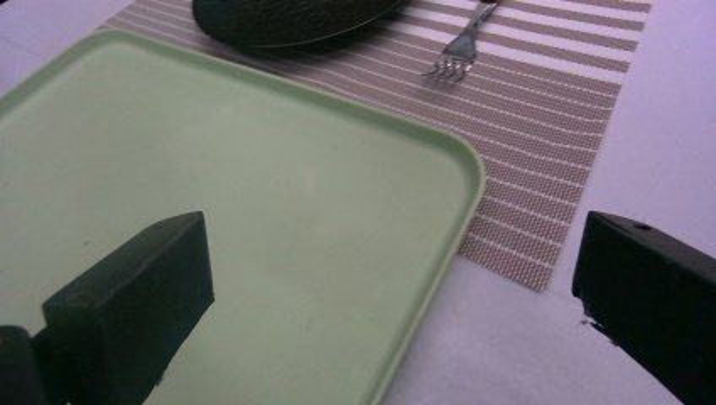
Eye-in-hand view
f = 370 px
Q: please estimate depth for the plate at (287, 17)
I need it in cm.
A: ~31 centimetres
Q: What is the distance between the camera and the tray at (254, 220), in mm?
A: ~212 millimetres
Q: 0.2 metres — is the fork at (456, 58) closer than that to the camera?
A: no
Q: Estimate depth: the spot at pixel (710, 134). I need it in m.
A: ~0.20 metres
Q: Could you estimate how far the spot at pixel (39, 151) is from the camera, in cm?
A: ~28 centimetres
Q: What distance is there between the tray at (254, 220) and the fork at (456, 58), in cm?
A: ~18 centimetres
